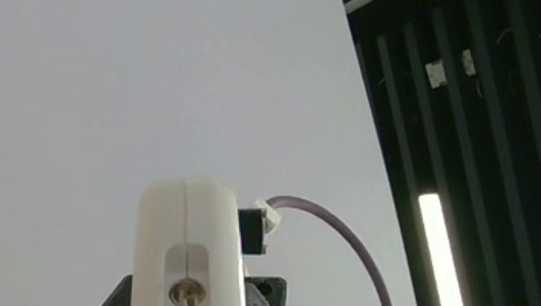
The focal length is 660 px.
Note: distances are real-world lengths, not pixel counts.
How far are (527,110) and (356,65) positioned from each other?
1.408m

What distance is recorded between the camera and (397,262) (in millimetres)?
1010

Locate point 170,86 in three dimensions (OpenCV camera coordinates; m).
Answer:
(-0.134, -0.087, 0.879)

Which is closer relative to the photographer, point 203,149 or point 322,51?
point 203,149

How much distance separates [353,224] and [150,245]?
899 mm

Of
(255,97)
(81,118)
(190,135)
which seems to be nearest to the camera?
(81,118)

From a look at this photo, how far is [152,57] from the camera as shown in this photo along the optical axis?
873 mm

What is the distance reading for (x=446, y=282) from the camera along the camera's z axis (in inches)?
101.92

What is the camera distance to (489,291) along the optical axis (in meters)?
2.501

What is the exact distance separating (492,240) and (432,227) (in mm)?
265

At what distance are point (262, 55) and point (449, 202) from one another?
1.819 m

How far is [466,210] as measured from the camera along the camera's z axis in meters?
2.559

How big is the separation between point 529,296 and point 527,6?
37.56 inches

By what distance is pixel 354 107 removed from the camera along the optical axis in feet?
3.347

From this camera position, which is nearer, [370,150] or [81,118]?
[81,118]

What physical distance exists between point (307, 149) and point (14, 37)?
426mm

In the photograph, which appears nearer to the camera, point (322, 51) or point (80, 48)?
point (80, 48)

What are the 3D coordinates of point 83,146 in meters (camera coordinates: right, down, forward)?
(-0.234, -0.009, 0.807)

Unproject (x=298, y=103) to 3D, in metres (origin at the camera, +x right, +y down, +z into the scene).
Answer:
(0.036, -0.070, 0.972)

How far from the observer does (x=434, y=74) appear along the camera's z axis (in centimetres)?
254.7

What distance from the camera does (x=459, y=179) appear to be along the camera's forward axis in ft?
8.411

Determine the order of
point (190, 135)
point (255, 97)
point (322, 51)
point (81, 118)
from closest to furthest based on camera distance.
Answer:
point (81, 118)
point (190, 135)
point (255, 97)
point (322, 51)

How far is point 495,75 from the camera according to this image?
2.290m
